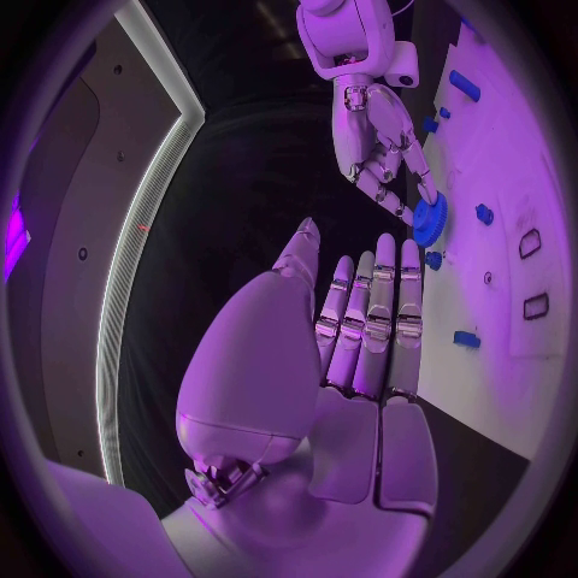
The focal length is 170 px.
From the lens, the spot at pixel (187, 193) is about 85.0 cm away.
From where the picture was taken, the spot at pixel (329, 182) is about 61.1 cm away.
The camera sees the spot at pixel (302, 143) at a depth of 69.9 cm.
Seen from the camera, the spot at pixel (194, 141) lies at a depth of 104.3 cm.
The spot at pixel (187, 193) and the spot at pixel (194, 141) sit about 59.3 cm from each other.
